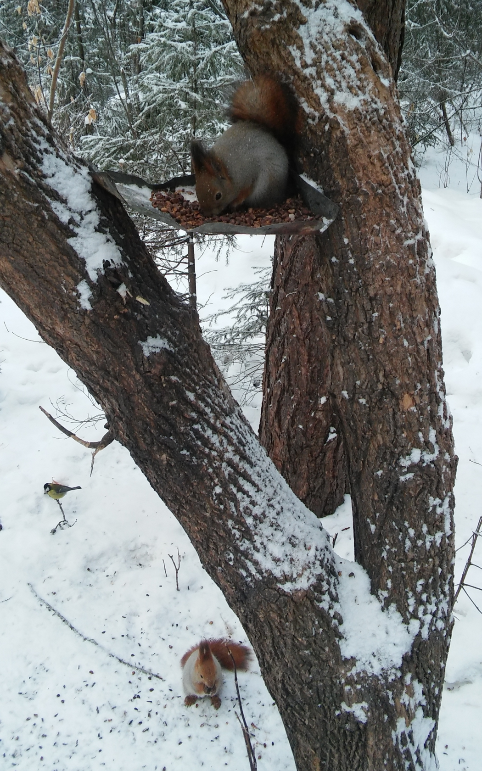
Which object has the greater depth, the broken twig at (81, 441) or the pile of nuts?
the broken twig
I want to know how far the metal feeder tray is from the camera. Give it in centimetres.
84.9 cm
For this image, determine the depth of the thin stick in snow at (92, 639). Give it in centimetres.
164.3 cm
